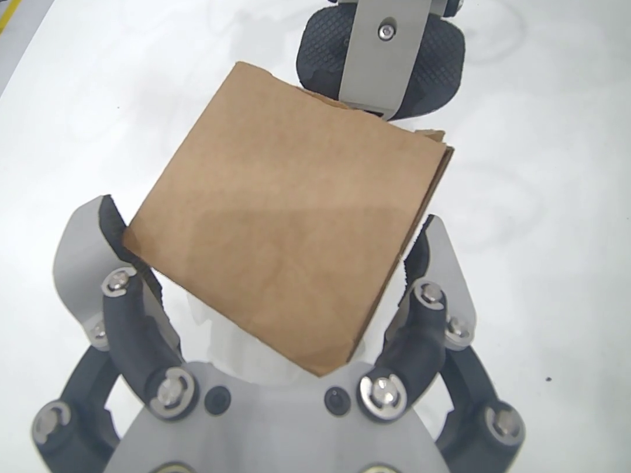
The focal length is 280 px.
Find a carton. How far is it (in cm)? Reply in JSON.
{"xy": [287, 235], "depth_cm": 8.2}
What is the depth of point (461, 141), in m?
0.17
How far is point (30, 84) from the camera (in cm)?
23.4
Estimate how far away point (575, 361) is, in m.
0.13
